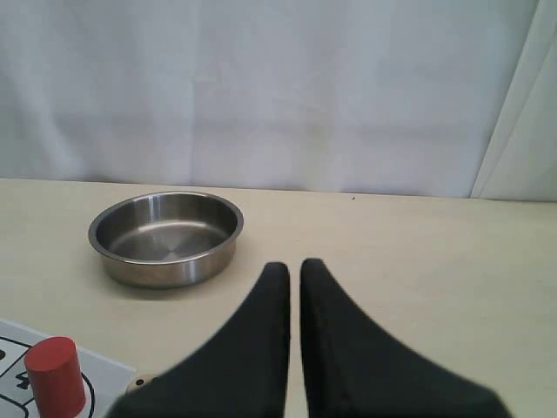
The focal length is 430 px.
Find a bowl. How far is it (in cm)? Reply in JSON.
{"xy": [165, 237], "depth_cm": 57.0}
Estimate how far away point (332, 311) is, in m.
0.086
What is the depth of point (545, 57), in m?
0.610
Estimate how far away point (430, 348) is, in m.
0.408
